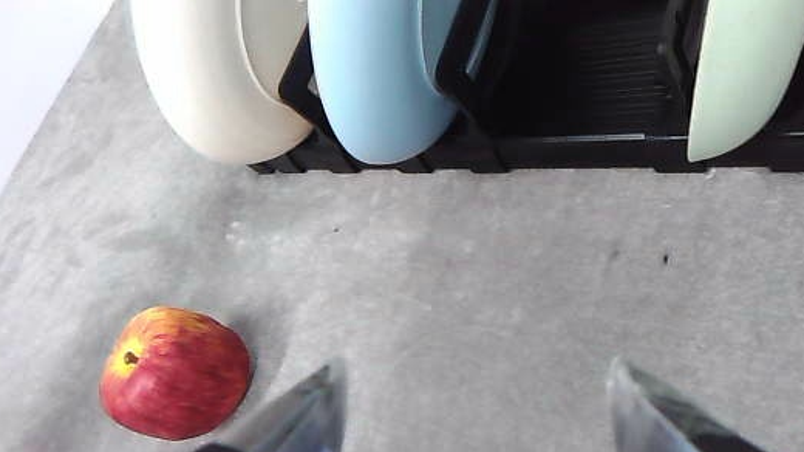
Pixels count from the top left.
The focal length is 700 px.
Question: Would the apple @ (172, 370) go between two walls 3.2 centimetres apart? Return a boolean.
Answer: false

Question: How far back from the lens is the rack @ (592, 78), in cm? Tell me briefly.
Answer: It's 37.0 centimetres away.

